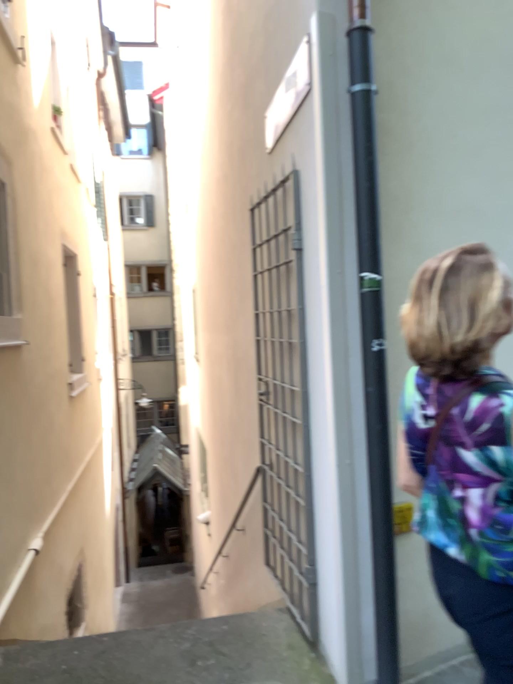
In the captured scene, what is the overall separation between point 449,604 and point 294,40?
2205mm

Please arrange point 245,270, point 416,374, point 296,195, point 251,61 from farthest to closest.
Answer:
point 245,270 > point 251,61 > point 296,195 > point 416,374

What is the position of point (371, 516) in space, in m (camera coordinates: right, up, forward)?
(0.43, -0.66, 2.12)

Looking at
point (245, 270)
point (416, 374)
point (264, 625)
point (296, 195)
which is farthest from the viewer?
point (245, 270)

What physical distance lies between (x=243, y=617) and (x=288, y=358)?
1303 mm

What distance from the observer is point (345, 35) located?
2.11 meters

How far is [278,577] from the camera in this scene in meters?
3.13

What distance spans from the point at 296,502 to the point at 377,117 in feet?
5.74

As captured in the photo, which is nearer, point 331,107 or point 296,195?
point 331,107

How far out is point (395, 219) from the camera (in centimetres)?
224

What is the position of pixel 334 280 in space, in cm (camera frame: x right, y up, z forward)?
(28, 22, 209)

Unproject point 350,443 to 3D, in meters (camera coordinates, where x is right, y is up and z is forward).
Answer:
(0.35, -0.39, 2.13)

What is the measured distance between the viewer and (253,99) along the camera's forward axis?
11.0ft

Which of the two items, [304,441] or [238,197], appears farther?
[238,197]

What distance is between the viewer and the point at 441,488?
1.22 metres

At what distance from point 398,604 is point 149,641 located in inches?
45.8

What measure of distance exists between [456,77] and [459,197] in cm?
50

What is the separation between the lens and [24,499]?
409cm

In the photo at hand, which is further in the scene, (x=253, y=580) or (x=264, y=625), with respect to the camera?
(x=253, y=580)

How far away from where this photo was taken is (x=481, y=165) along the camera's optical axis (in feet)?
8.07

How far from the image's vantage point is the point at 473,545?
1146 millimetres

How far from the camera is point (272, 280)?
2.99 metres

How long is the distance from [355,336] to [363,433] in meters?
0.36
